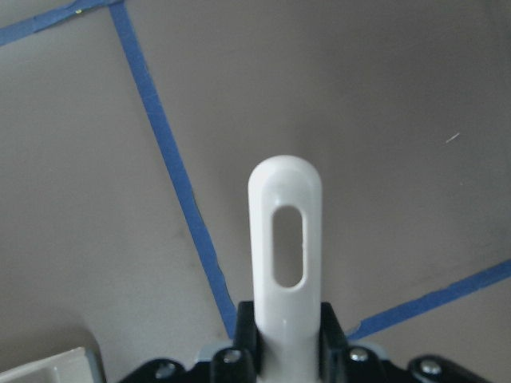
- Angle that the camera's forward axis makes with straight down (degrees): 2°
